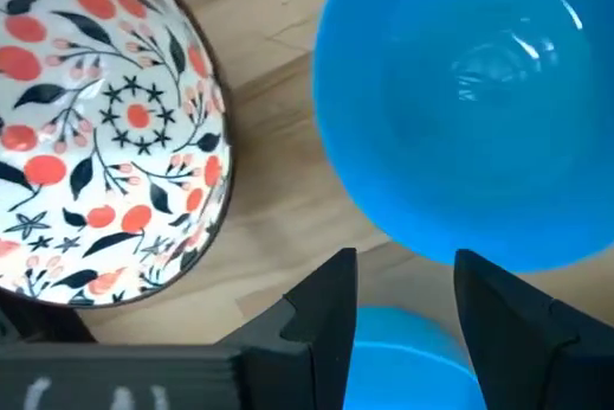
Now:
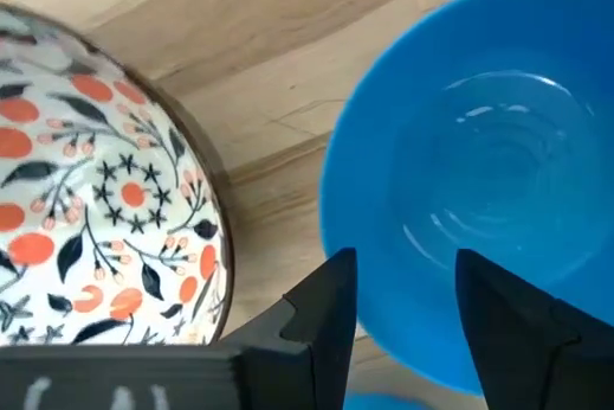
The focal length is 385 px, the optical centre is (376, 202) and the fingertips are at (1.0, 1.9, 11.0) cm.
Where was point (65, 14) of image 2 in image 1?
out of view
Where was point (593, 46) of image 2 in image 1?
out of view
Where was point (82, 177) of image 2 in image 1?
[89, 100]
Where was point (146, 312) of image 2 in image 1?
[155, 224]
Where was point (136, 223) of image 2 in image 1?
[142, 144]
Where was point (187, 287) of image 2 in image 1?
[193, 198]
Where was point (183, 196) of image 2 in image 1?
[186, 113]
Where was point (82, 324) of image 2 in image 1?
[96, 237]
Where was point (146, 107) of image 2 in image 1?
[147, 20]
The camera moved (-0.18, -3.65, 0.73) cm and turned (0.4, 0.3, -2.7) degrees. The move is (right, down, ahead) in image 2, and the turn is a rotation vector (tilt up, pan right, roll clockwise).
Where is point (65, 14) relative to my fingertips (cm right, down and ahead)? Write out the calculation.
Same point in image 1: out of view, so can't triangulate
Depth by eye ≈ 14.3 cm
Right of the camera ≈ -11.7 cm
Down from the camera ≈ -7.1 cm
Offset = (right, down, depth) − fingertips = (-11.7, -7.1, 14.3) − (1.0, 1.9, 11.0) = (-12.7, -9.0, 3.3) cm
Would closing now pinch that exact spot? no
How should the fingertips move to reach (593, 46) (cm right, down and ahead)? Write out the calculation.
Same point in image 1: out of view, so can't triangulate
Depth by eye ≈ 11.6 cm
Right of the camera = (x − centre x) × depth ÷ focal length = (593 − 376) × 11.6 ÷ 385 = 6.5 cm
Down from the camera = (y − centre y) × depth ÷ focal length = (46 − 202) × 11.6 ÷ 385 = -4.7 cm
Offset = (right, down, depth) − fingertips = (6.5, -4.7, 11.6) − (1.0, 1.9, 11.0) = (5.5, -6.6, 0.6) cm
Would closing now pinch that exact spot? no
